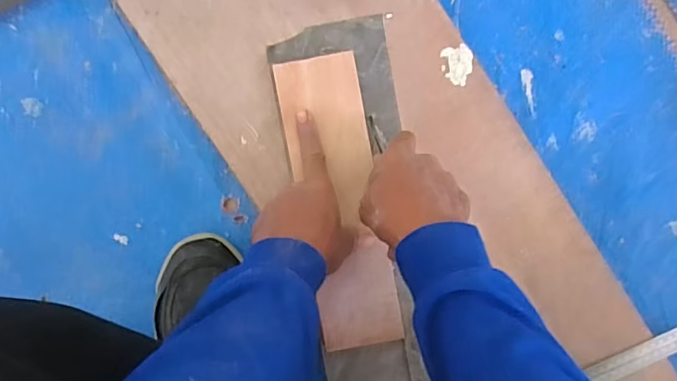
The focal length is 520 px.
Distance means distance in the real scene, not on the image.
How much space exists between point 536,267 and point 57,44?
0.551m

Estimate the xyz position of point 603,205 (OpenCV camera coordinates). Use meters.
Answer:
(0.287, 0.016, 0.568)

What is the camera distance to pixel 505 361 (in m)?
0.313

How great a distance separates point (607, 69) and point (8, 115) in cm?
62.8

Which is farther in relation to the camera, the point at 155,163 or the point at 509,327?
the point at 155,163

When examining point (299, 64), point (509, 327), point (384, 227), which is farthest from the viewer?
point (299, 64)

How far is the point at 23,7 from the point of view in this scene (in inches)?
21.07

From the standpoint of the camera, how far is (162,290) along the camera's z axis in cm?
52.5

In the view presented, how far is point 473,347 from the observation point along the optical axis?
1.075 feet

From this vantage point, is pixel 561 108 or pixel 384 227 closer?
pixel 384 227

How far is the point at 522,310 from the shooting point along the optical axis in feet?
1.079

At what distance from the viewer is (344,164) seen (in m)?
0.524

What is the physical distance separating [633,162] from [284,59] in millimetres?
385

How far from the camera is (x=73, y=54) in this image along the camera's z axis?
0.542 m

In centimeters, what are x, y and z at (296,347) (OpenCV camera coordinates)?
(-2.6, 9.8, 32.7)

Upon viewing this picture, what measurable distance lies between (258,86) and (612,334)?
447 millimetres

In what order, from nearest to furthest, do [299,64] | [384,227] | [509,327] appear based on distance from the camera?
[509,327] < [384,227] < [299,64]

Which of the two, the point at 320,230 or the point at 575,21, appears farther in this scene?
the point at 575,21

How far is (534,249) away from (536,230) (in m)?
0.021

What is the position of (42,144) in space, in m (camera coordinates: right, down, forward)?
(-0.310, -0.048, 0.549)

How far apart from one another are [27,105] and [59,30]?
0.085 m

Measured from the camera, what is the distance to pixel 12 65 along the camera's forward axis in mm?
542

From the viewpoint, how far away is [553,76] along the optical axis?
1.816 feet
